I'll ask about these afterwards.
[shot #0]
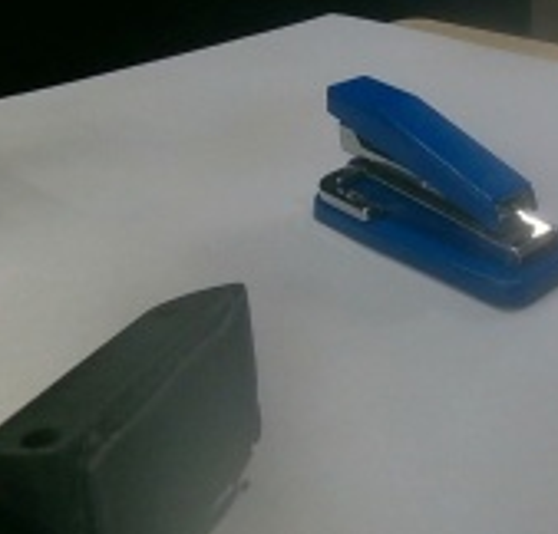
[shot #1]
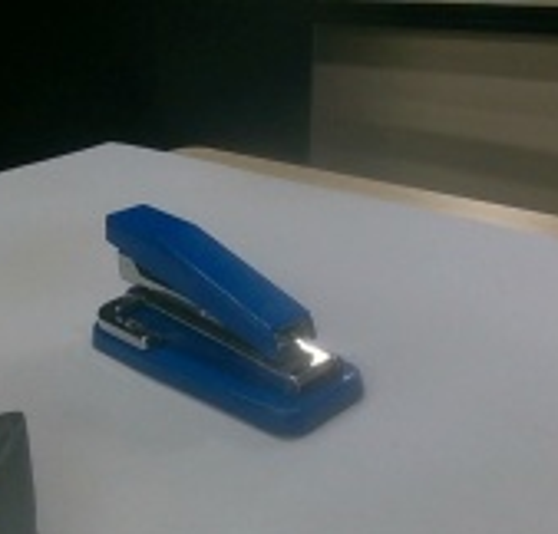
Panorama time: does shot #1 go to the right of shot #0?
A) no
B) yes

B

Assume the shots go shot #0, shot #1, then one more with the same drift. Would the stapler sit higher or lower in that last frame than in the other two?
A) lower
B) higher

A

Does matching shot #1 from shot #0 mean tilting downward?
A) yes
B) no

B

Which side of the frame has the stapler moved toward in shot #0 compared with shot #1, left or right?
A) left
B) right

B

